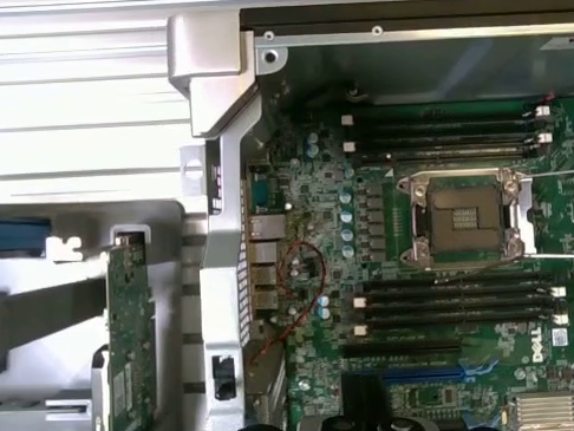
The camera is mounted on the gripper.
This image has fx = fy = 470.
the point at <468, 400> camera depth: 348mm
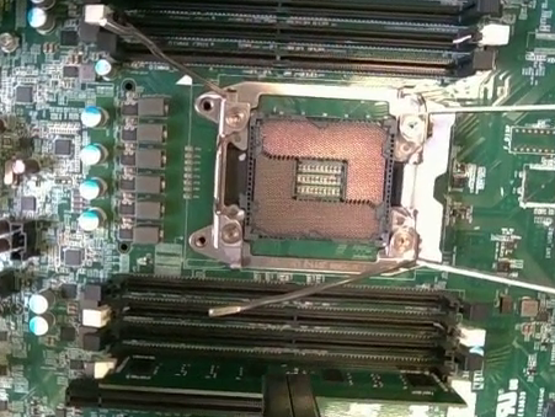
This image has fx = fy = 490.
the green motherboard @ <542, 209> camera depth: 209mm
